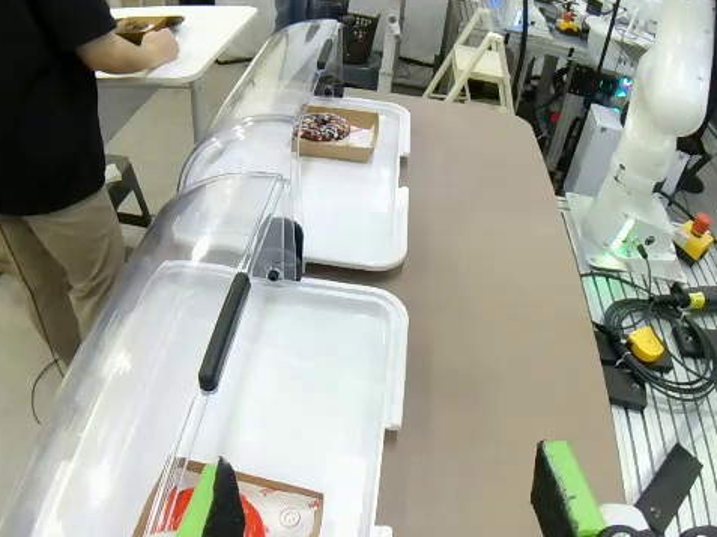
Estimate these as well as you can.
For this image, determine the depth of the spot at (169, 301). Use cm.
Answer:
approximately 39 cm
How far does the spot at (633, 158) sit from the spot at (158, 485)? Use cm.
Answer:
approximately 92 cm
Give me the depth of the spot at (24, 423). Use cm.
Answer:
approximately 137 cm
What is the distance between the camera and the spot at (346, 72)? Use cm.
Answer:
approximately 236 cm
